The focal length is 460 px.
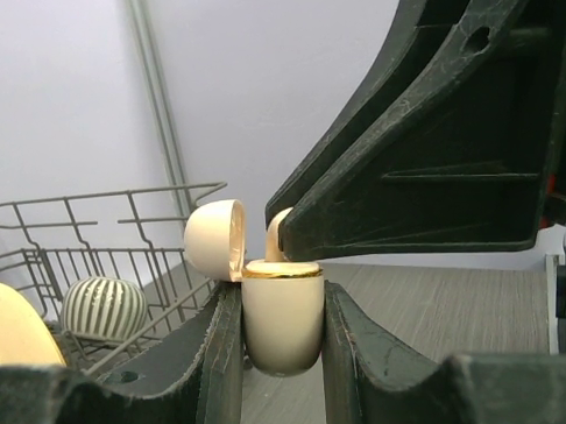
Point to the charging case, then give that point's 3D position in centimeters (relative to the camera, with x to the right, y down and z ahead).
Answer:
(283,338), at (0.0, 3.2, 11.4)

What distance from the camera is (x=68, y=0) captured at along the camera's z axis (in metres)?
0.810

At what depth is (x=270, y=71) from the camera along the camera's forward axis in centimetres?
84.5

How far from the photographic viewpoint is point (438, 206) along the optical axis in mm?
145

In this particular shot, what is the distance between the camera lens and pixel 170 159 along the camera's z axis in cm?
101.1

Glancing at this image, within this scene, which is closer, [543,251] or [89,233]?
[543,251]

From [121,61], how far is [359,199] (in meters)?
0.889

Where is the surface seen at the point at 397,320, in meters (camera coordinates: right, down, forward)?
(0.158, 0.150, 0.619)

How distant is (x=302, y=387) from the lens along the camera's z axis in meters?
0.517

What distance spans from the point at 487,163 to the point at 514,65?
0.096ft

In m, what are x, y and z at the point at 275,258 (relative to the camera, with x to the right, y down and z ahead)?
(-0.002, 0.014, 0.143)

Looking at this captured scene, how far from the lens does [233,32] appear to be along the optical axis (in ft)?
2.817

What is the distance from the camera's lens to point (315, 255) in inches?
5.53

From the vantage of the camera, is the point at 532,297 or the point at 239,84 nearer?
the point at 532,297

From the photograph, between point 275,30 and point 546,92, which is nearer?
point 546,92

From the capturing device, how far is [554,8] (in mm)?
122

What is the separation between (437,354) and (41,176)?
2.202 feet

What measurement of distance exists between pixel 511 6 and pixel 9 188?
77.7 cm
